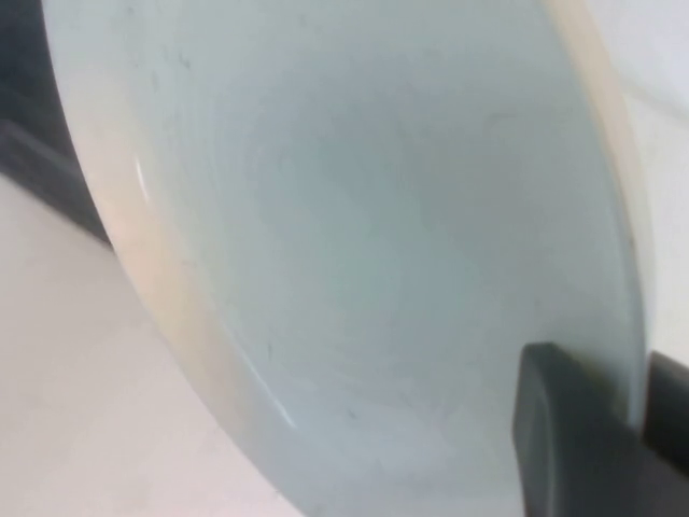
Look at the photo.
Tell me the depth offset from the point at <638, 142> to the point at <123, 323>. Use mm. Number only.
-101
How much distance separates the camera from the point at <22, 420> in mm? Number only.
457
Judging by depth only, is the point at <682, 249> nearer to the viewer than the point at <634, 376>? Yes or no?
No
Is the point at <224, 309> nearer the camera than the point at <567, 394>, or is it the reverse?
point at <567, 394>
